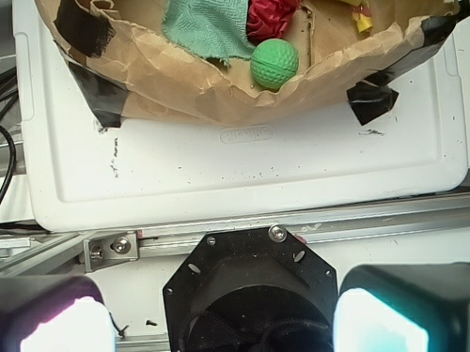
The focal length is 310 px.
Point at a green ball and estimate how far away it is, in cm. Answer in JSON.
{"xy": [275, 60], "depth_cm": 25.1}
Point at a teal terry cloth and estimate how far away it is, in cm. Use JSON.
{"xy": [206, 8], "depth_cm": 26.4}
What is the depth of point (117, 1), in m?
0.290
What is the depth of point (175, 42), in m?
0.271
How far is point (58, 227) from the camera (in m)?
0.283
